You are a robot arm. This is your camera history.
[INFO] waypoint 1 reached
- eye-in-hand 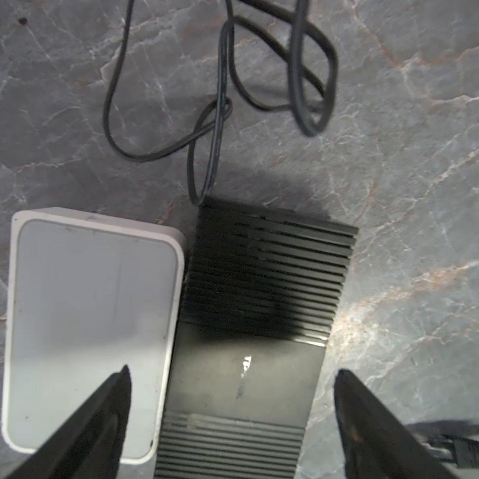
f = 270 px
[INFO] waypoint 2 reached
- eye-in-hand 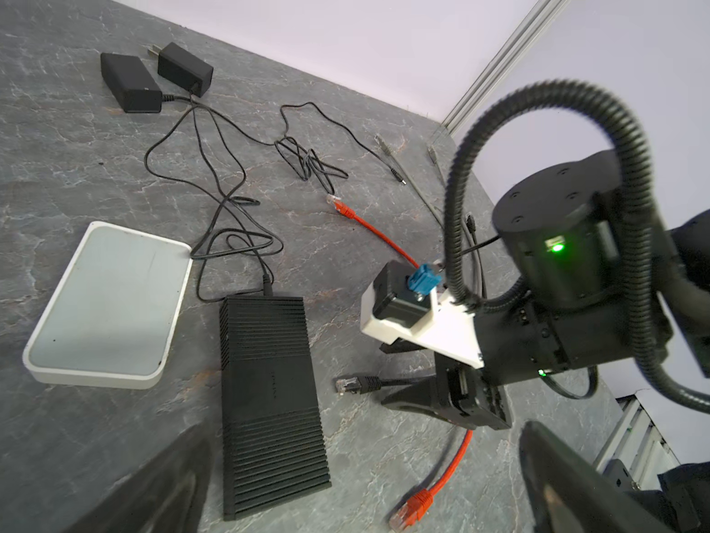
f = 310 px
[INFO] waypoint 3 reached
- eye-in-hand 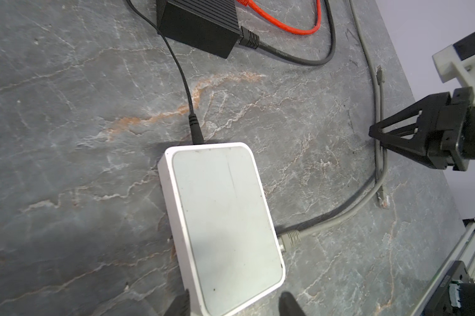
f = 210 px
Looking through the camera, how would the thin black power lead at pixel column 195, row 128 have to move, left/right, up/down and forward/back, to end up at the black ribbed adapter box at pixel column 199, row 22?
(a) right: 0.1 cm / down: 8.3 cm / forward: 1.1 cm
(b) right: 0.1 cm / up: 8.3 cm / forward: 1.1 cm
(b) right: 0.1 cm / up: 8.3 cm / forward: 1.1 cm

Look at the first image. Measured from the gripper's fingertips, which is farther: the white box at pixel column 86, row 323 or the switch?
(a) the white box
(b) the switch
(a) the white box

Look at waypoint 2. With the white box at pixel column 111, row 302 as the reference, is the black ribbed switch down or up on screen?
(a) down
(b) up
(a) down

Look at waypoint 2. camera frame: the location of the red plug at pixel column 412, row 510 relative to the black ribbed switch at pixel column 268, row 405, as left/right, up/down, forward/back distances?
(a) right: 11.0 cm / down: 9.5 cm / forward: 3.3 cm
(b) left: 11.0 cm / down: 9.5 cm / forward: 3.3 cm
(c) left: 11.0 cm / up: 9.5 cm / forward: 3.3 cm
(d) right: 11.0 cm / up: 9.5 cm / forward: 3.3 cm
(a) right: 11.0 cm / down: 9.5 cm / forward: 3.3 cm

